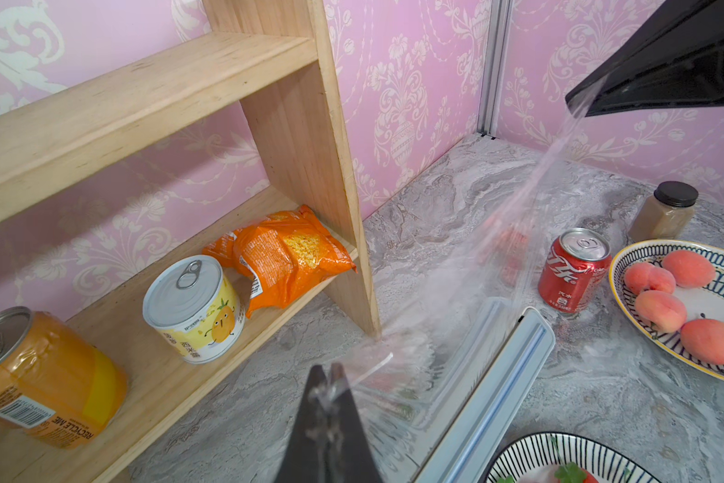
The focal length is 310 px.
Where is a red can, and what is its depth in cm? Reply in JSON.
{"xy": [579, 258], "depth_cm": 40.3}
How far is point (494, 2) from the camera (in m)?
0.71
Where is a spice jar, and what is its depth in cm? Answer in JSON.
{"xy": [665, 214], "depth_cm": 46.2}
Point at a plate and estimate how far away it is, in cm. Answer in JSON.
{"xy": [548, 447], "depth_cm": 34.0}
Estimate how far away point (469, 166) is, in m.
0.76
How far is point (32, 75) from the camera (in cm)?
29.8
